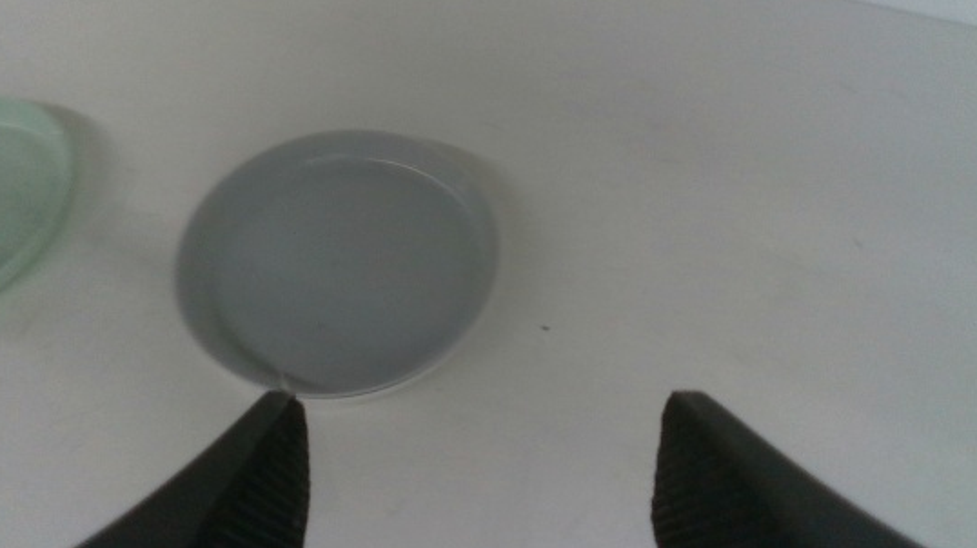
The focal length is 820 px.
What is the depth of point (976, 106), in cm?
51.1
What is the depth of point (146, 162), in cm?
55.6
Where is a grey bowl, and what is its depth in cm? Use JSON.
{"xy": [338, 251], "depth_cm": 48.4}
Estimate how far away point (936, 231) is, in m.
0.459
